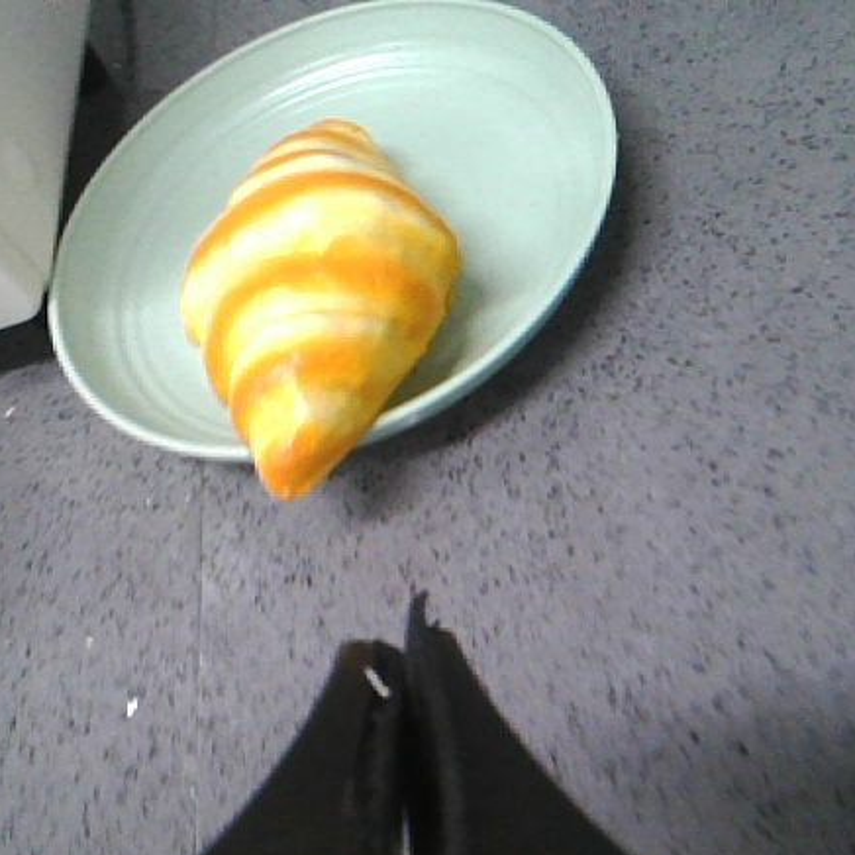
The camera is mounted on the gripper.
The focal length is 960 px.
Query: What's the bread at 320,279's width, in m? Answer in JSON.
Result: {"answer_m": 0.071}
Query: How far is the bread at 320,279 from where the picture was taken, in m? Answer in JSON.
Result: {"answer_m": 0.250}
